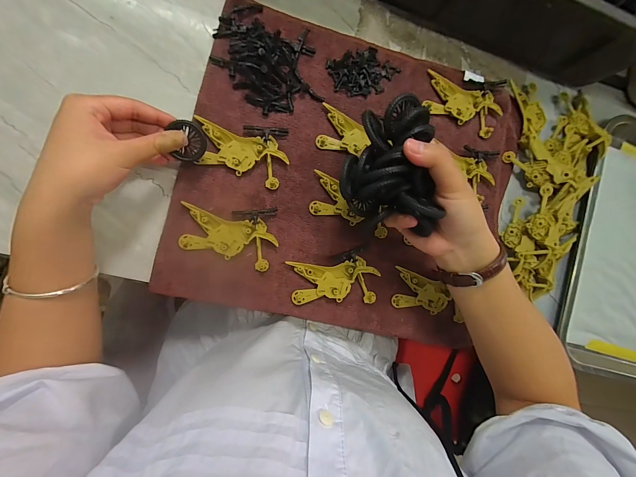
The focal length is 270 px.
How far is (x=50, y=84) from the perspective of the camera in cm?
28.4

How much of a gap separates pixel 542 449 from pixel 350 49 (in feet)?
1.409

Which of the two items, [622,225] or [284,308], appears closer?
[284,308]

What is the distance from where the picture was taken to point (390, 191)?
23.4 centimetres

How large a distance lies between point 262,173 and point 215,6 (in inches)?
7.63

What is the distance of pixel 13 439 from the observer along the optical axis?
15.7 cm

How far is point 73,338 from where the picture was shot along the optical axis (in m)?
0.245

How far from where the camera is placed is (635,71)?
0.375 m

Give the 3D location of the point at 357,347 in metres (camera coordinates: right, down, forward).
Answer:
(0.053, 0.148, 0.372)

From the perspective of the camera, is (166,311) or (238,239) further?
(166,311)

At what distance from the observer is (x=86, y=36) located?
0.291m

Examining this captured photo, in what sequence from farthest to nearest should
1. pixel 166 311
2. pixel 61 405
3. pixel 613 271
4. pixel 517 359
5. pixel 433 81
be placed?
pixel 166 311, pixel 613 271, pixel 433 81, pixel 517 359, pixel 61 405

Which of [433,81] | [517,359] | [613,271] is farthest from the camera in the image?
[613,271]

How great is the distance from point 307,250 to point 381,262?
91 millimetres

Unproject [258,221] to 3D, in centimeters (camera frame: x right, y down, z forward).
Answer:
(-6.5, -1.9, 30.1)

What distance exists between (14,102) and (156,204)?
0.546 ft

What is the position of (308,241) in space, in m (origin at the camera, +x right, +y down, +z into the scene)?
(-0.011, 0.003, 0.319)

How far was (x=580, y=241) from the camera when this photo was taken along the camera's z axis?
0.361 metres

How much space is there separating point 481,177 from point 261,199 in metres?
0.277

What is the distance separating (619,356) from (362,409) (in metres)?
0.426

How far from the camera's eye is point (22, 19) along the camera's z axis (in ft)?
0.912

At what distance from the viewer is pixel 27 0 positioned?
280 millimetres

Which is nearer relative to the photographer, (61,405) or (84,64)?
(61,405)
